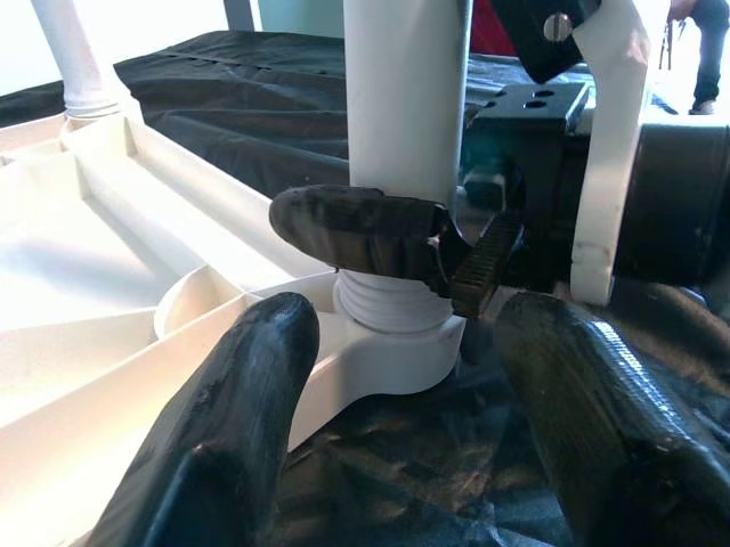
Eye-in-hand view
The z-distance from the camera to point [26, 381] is 0.154 metres.
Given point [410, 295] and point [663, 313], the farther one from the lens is point [663, 313].
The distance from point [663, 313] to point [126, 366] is 0.198 metres.
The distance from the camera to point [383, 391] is 0.161 metres.
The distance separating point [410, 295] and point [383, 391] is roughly 0.041 metres.
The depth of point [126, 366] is 0.132 metres.
